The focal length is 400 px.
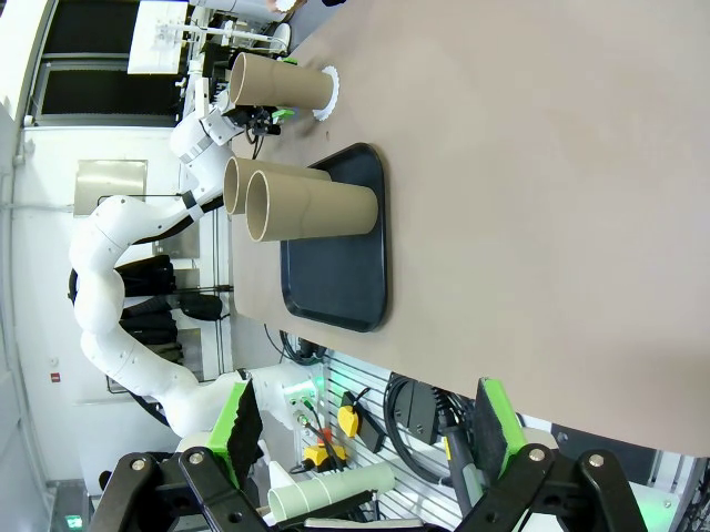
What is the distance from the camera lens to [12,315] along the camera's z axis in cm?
300.6

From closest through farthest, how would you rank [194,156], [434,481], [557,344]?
[557,344] → [434,481] → [194,156]

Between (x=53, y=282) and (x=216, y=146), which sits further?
(x=53, y=282)

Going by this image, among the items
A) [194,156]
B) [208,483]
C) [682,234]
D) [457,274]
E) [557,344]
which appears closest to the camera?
[208,483]

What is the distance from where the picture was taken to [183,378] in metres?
0.867

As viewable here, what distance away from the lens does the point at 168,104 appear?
3751 mm

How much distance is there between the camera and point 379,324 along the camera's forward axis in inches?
21.11

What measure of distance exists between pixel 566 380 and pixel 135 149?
14.289 ft

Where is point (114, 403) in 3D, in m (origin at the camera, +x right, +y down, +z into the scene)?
(-2.606, 1.380, 3.621)

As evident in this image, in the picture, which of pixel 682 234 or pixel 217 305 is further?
pixel 217 305

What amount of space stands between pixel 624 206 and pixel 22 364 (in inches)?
188.79

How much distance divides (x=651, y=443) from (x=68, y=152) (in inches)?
180.51

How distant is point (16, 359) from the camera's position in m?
2.993

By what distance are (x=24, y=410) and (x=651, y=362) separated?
4.859 m

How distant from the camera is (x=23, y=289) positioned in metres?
3.091

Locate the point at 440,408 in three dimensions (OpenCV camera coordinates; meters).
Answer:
(0.137, 0.214, 0.613)

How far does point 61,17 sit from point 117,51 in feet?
2.927

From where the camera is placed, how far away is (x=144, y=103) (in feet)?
11.868

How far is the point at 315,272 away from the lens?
0.687 metres

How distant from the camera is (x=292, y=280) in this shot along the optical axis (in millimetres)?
772

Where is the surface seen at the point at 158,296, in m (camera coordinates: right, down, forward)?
(-2.013, 0.205, 3.724)

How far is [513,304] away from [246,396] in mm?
293

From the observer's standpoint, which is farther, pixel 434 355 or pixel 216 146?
pixel 216 146
